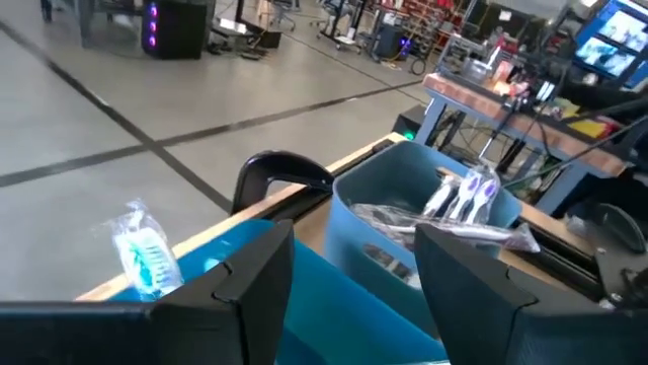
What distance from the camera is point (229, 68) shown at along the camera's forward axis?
313.1 cm

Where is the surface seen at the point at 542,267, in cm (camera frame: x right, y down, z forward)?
(26.3, 9.9, 39.6)

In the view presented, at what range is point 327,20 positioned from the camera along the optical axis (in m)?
5.270

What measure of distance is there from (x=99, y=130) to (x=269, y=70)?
2048 millimetres

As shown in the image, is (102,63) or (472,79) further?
(102,63)

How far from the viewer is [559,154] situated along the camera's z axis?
3.844 ft

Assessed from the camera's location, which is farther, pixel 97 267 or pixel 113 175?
pixel 113 175

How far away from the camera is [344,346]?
0.683 ft

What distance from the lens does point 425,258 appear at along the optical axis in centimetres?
9.5

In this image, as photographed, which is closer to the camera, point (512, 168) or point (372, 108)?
point (512, 168)

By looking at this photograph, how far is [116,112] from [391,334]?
7.268 ft

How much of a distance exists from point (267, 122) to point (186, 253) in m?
2.350

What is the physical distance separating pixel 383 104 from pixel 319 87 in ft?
2.461

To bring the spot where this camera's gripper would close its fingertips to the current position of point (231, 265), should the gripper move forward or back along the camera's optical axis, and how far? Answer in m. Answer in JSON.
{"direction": "back", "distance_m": 0.036}

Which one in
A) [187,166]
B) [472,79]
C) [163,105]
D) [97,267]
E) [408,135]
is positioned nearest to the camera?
[97,267]

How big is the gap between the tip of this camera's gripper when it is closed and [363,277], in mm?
132

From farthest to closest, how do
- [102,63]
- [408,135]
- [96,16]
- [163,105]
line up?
[96,16] > [102,63] > [163,105] > [408,135]

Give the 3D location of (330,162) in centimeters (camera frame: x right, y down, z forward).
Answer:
(2.9, -15.6, 220.8)

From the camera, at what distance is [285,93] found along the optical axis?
9.942ft

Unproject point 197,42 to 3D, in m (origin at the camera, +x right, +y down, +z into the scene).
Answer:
(-1.187, -1.331, 3.017)

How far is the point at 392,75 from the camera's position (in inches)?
196.19

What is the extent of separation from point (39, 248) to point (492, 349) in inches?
57.03

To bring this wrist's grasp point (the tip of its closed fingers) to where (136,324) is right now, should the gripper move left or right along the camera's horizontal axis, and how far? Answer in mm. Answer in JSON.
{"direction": "left", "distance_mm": 30}

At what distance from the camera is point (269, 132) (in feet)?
7.573

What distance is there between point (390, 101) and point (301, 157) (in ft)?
12.347

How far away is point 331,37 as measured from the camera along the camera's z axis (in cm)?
524.7

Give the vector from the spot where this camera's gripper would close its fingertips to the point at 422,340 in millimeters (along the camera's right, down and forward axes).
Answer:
(42, 64, 67)
